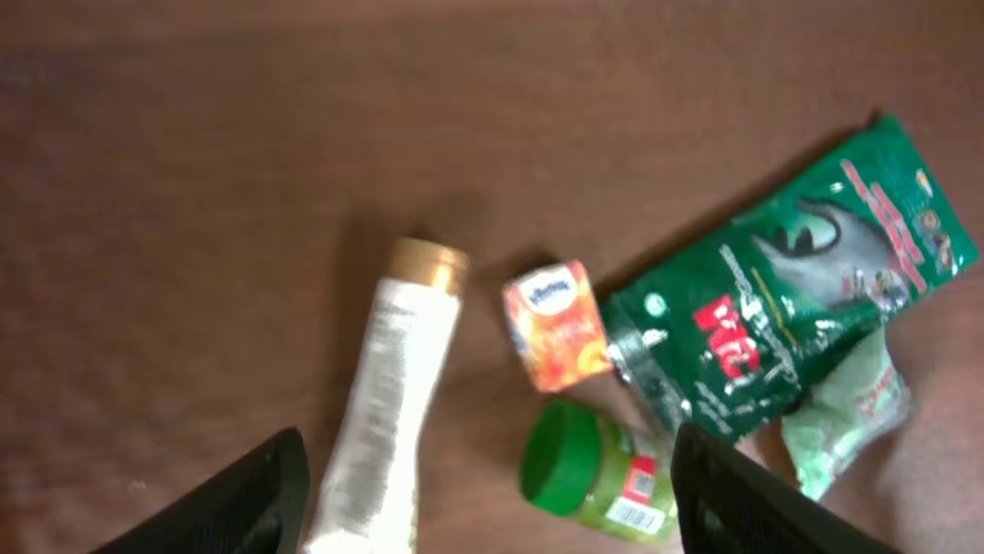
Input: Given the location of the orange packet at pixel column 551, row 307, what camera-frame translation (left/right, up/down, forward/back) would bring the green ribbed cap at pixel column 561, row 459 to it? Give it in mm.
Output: left: 2, then up: 83, then forward: 40
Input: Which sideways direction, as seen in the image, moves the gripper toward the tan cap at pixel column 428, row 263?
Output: left
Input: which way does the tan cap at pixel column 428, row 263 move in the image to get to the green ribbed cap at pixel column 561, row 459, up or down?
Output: down
